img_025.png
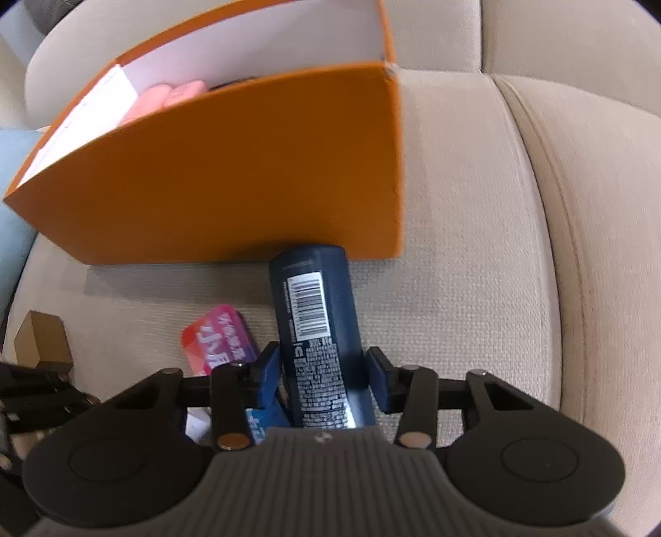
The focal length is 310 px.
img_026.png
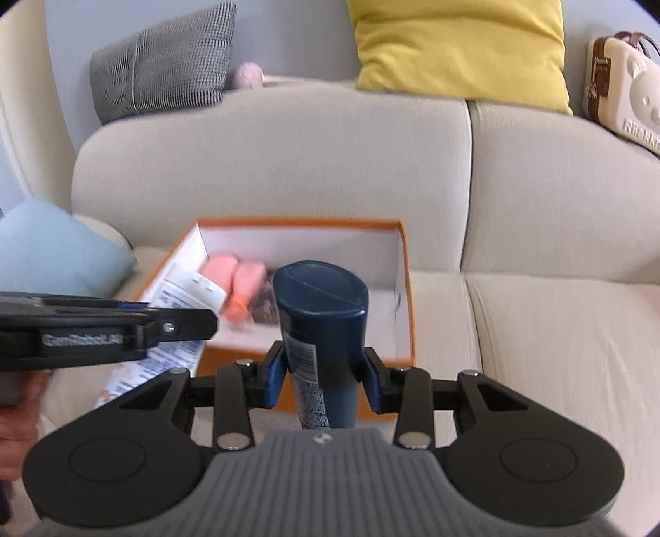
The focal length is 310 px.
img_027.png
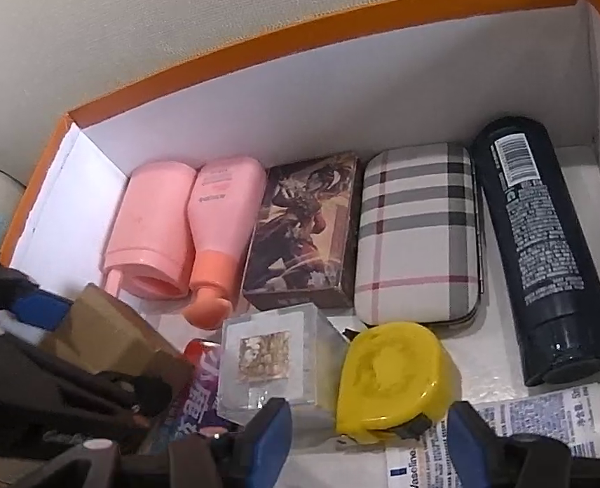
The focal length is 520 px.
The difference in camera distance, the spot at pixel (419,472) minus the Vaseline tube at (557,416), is 1.2in.
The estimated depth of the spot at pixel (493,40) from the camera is 8.0in.
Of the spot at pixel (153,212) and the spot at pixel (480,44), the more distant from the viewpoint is the spot at pixel (153,212).
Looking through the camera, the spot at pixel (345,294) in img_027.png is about 10.0in away.
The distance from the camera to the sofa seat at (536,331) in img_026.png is 14.3in.
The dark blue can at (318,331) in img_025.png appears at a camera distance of 5.0in.
